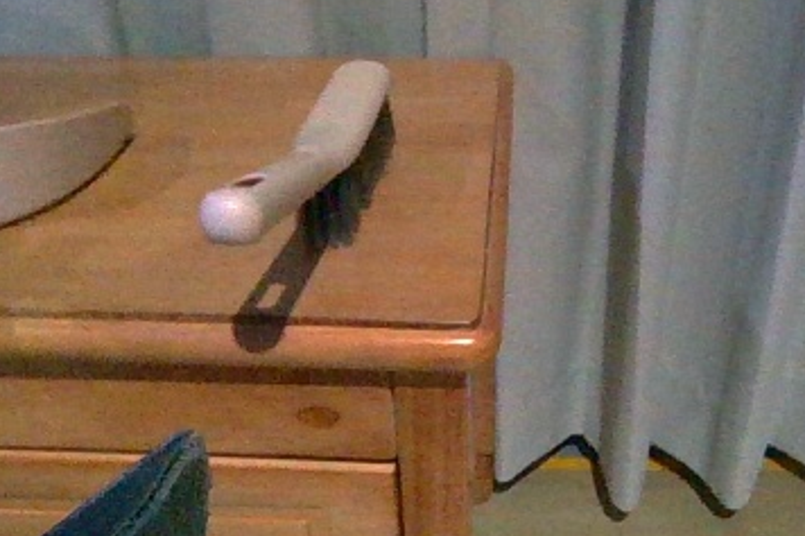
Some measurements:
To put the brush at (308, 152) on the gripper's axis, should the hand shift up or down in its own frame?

down

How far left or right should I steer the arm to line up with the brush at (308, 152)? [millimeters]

101 mm left

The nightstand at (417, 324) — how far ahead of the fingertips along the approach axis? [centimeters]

30.0 cm

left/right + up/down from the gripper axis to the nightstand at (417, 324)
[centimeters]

4.9 cm left and 18.3 cm down

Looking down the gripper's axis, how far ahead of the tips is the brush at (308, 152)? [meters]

0.332 m

